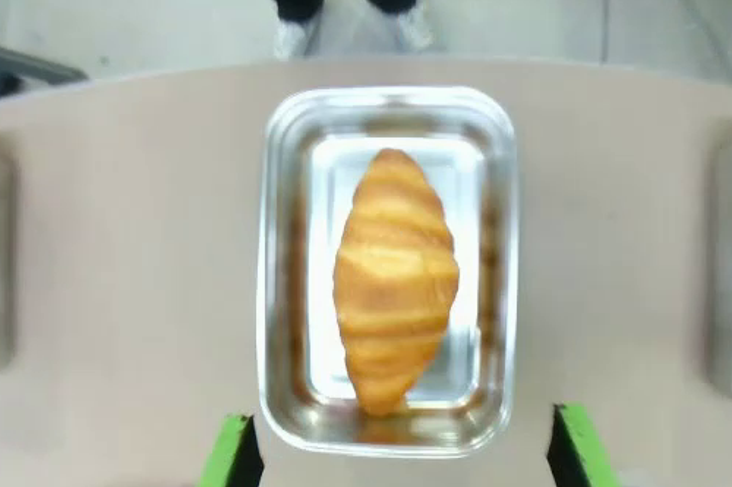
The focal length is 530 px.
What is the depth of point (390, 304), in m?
0.27
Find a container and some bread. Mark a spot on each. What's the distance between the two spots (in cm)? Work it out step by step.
Container: at (325, 135), depth: about 30.1 cm
Bread: at (397, 266), depth: about 26.3 cm
Offset across the image: about 8.8 cm
Depth offset = 30.1 - 26.3 = 3.8 cm
Distance = sqrt(offset across the image^2 + depth offset^2) = sqrt(8.8^2 + 3.8^2) = 9.6 cm
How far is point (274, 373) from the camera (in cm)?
27.3
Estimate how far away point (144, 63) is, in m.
1.27
